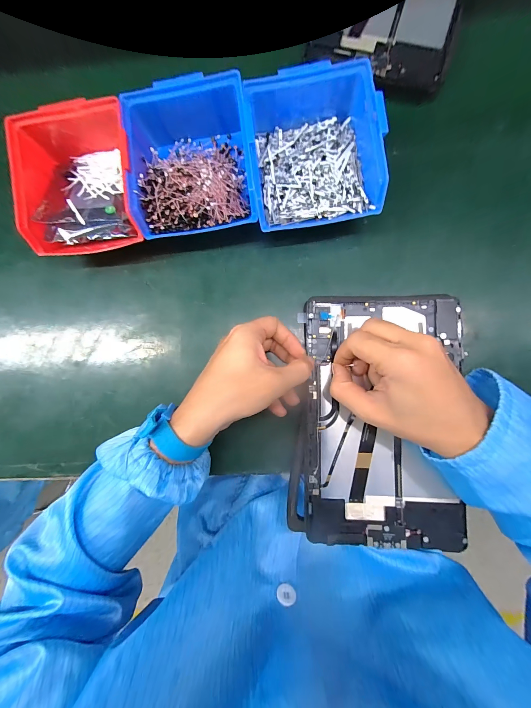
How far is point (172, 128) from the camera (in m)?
0.273
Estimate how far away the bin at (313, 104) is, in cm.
29.9
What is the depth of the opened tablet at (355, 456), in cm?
29.2
